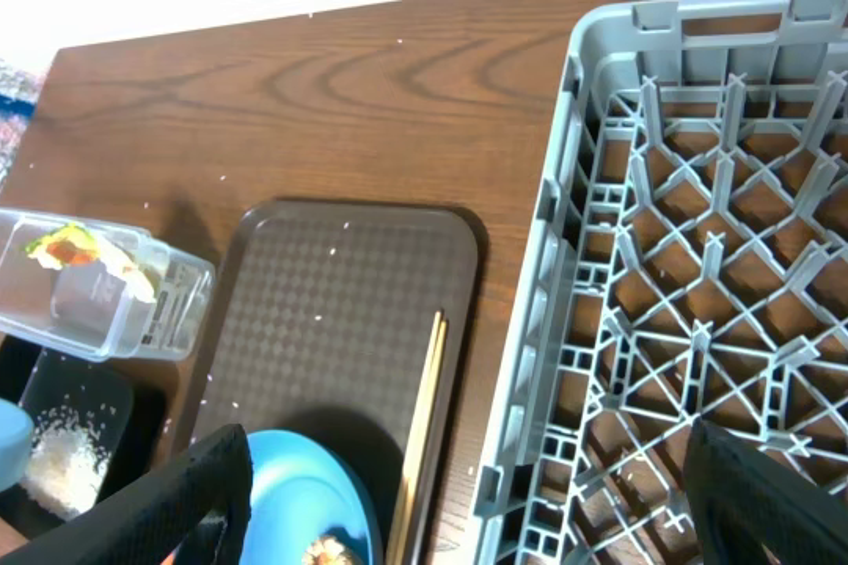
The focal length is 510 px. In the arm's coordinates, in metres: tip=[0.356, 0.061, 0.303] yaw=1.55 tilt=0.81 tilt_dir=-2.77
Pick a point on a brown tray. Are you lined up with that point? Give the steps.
Brown tray: pixel (343, 273)
Where the gripper would land if lowered vertically: (631, 445)
Error right in the image ≈ -0.262 m
Error up in the image ≈ 0.160 m
Image right, in the arm's axes = (cos(yaw), sin(yaw)) = (cos(1.55), sin(1.55)) = (0.021, 1.000)
Image up, in the arm's axes = (-sin(yaw), cos(yaw)) = (-1.000, 0.021)
Move = error right × image right + error up × image up = -0.262 × (0.021, 1.000) + 0.160 × (-1.000, 0.021) = (-0.166, -0.259) m
Goal = tip + move = (0.356, 0.061) + (-0.166, -0.259) = (0.190, -0.198) m
Length of the move = √((-0.166)² + (-0.259)²) = 0.308 m
Lined up (within 0.02 m)? 0.308 ≥ 0.02, so no
